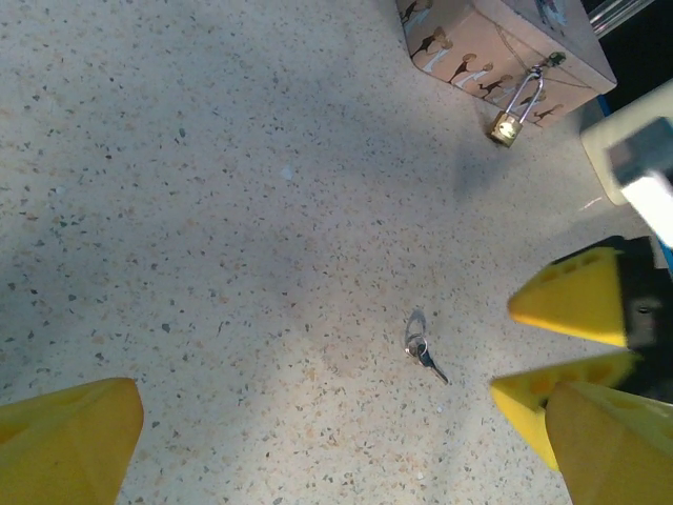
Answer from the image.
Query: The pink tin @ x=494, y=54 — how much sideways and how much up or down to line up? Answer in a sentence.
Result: Shift 139 mm right and 65 mm up.
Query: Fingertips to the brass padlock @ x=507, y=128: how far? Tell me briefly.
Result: About 394 mm from the brass padlock @ x=507, y=128.
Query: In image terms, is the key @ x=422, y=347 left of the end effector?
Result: nope
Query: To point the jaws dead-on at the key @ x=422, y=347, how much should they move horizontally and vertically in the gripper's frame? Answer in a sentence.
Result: Shift 52 mm right and 103 mm down.
